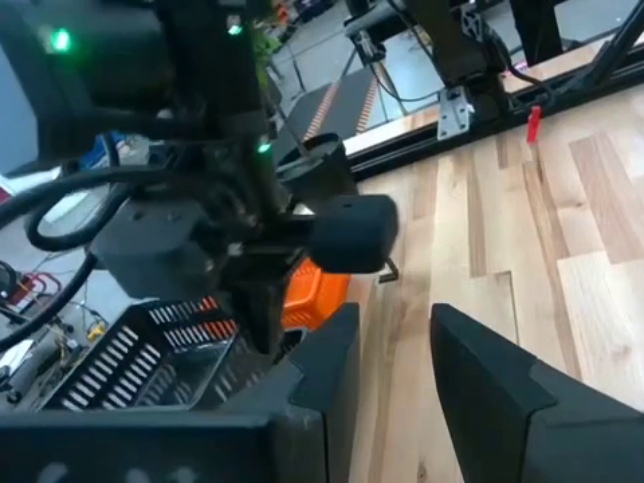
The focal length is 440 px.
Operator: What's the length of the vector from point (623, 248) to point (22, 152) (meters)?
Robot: The real-world distance between point (623, 248) and point (22, 152) is approximately 0.438 m.
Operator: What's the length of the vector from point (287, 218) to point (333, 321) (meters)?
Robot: The real-world distance between point (287, 218) and point (333, 321) is approximately 0.164 m.
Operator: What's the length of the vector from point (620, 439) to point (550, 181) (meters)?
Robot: The real-world distance between point (620, 439) and point (550, 181) is approximately 0.518 m.
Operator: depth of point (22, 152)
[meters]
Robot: Point (22, 152) lies at roughly 0.163 m from the camera.
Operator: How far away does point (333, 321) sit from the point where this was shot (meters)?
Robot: The z-distance from the camera to point (333, 321) is 0.093 m.
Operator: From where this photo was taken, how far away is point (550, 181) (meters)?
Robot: The range from the camera to point (550, 181) is 0.490 m.
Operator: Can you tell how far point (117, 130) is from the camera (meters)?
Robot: Seen from the camera, point (117, 130) lies at a depth of 0.183 m.
